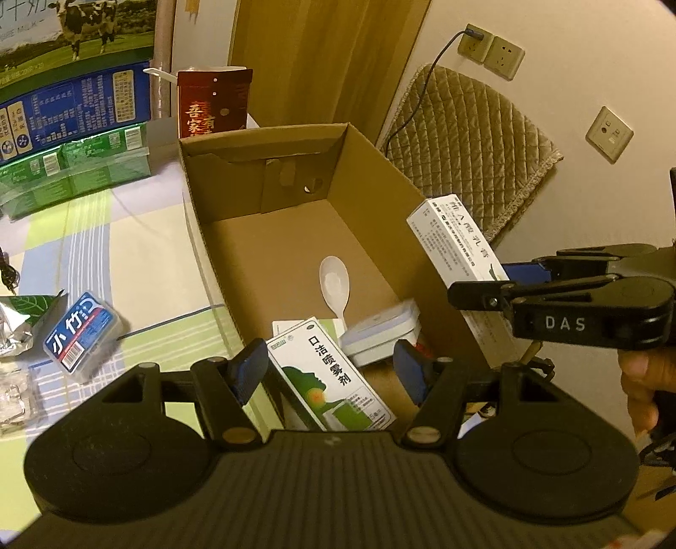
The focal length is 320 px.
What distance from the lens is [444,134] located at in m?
0.675

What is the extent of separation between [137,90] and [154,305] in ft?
0.901

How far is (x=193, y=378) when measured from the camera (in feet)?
0.284

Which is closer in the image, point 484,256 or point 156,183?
point 484,256

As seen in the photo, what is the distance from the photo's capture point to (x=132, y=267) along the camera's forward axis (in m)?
0.317

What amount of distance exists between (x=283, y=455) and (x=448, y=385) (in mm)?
50

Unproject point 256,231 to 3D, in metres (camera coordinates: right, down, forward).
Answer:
(-0.096, -0.048, 0.392)

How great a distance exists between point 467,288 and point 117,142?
1.462 feet

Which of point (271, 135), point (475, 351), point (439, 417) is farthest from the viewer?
point (271, 135)

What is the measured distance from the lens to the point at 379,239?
38.5 centimetres

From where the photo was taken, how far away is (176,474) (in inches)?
1.74

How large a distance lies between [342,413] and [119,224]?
356 mm

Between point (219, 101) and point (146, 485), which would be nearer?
point (146, 485)

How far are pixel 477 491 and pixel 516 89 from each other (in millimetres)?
768

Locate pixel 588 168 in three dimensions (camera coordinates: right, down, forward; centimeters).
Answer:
(53.0, -20.8, 46.7)

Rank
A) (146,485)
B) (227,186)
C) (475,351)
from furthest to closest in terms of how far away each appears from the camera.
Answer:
(227,186), (475,351), (146,485)

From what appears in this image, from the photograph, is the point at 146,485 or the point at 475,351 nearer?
the point at 146,485

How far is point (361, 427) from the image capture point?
0.219 meters

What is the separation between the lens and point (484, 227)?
0.644 metres

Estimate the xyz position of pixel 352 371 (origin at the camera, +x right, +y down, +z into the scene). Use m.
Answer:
(0.017, 0.084, 0.248)

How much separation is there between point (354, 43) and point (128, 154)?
0.571 meters

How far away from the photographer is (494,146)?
1.906ft

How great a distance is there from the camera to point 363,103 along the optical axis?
790 millimetres
